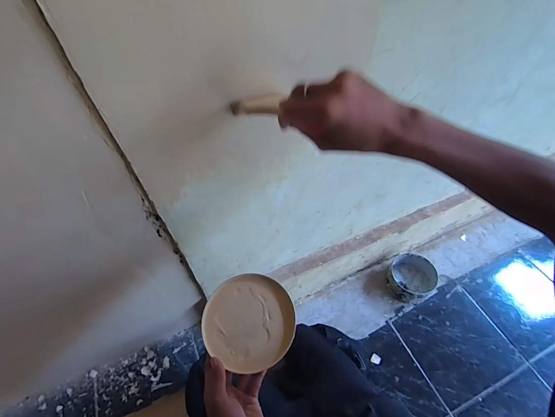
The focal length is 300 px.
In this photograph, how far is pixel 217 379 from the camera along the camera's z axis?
0.422 meters

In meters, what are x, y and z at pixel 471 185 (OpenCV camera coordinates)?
(0.212, -0.025, 0.323)

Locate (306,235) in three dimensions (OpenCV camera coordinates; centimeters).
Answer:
(7.8, 7.4, 81.1)

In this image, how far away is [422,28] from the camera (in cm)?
46.8

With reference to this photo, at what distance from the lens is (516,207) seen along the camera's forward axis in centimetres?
31.5

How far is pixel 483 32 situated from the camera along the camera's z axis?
52.4cm

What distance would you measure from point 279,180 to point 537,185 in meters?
0.399

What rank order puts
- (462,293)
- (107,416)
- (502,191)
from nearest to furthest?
(502,191) → (107,416) → (462,293)

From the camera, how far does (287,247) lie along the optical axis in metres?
0.813

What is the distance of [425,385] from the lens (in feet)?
2.759

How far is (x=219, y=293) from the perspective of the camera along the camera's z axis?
508 millimetres

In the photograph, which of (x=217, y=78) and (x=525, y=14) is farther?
(x=525, y=14)

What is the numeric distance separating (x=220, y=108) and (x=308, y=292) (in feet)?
2.472

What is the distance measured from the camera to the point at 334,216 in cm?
79.8

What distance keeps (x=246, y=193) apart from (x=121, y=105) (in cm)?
27.6

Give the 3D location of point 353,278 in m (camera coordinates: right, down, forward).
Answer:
(0.266, 0.245, 1.041)

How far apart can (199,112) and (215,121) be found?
27 mm

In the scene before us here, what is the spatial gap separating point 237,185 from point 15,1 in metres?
0.366

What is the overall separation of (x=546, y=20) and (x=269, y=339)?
773mm

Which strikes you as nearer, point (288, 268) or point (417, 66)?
point (417, 66)

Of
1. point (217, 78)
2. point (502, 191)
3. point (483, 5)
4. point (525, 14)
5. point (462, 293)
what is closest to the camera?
point (502, 191)

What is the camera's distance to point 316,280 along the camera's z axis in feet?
3.165

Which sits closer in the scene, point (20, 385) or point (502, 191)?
point (502, 191)
